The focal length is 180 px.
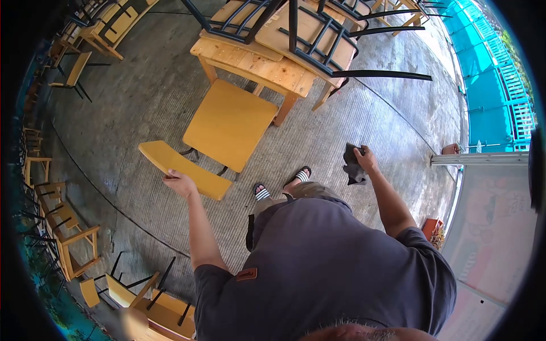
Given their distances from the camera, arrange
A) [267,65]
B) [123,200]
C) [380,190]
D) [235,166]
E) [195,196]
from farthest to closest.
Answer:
1. [123,200]
2. [235,166]
3. [267,65]
4. [195,196]
5. [380,190]

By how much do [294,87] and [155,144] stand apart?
0.607m

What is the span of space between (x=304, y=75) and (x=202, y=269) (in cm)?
77.9

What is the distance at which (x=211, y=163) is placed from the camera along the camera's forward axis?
1290 millimetres

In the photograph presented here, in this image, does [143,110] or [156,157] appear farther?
[143,110]

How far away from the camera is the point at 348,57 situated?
0.692 metres

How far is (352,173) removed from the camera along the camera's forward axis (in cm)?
68.7

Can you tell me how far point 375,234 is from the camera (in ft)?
0.834

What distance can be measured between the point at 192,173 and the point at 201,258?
35.3 centimetres

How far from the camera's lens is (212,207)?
1345 mm

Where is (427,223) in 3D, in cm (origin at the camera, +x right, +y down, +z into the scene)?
(194.1, 69.7, 154.0)

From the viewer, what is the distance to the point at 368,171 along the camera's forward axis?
0.555m

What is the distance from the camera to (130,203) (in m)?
1.220

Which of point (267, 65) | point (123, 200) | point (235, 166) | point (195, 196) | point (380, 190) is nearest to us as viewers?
point (380, 190)

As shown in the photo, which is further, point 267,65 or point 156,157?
point 267,65

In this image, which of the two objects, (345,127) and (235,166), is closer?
(235,166)

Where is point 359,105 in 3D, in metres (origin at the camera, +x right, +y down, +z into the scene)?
(0.801, -0.624, 1.473)

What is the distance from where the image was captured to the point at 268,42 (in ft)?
1.917

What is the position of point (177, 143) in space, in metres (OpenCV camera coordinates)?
(-0.814, -0.213, 1.261)

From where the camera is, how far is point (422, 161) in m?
1.568

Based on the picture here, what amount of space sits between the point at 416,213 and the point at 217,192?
7.245 ft

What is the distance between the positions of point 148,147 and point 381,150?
181.5 centimetres

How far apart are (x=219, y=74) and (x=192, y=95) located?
313mm
